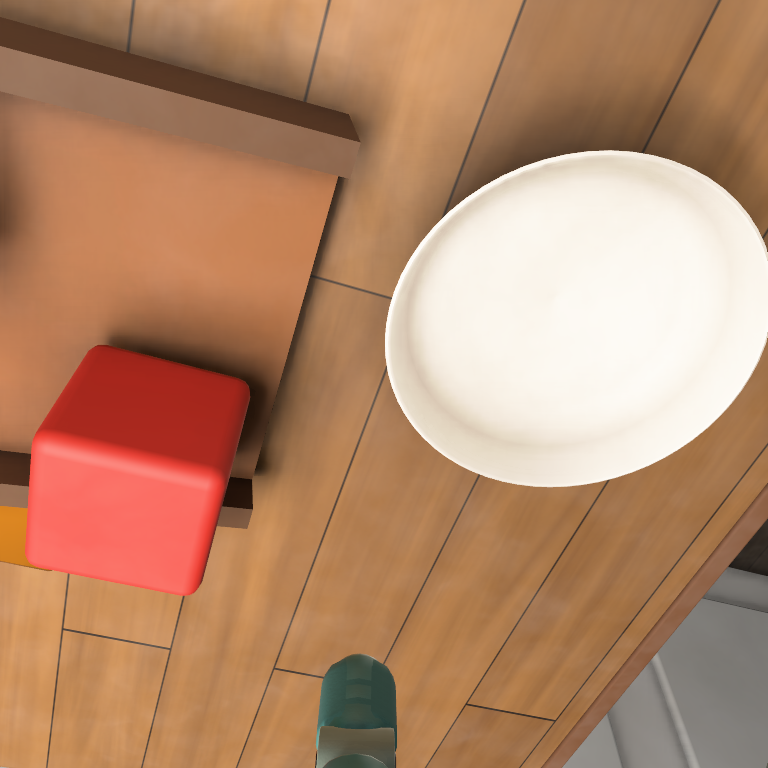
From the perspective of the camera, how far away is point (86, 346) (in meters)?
0.368

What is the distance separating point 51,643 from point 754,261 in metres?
0.535

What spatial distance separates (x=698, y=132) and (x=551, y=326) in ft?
0.379

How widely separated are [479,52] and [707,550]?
36.1cm

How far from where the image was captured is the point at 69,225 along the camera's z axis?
330 millimetres

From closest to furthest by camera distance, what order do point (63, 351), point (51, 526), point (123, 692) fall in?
1. point (51, 526)
2. point (63, 351)
3. point (123, 692)

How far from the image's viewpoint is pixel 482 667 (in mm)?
571

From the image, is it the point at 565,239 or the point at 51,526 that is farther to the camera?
the point at 565,239

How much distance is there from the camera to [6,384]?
0.373m

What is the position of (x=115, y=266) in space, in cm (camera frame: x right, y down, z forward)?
(-12.6, -5.5, 34.5)

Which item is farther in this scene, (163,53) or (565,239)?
(565,239)

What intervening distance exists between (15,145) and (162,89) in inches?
2.98

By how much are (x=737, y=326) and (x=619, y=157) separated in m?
0.116

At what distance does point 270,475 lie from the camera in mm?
462

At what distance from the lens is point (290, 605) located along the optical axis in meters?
0.530

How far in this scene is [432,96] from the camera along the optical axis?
1.104ft

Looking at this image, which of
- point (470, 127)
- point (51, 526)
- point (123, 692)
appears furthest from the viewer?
point (123, 692)

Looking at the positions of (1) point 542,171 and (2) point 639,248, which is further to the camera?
(2) point 639,248

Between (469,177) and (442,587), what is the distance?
29.4 cm

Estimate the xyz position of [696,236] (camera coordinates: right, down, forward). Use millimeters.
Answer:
(149, -71, 350)

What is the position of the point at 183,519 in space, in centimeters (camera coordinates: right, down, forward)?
(-8.5, 5.8, 31.2)

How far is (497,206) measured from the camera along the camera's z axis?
0.346m

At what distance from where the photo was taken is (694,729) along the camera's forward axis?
123.1cm
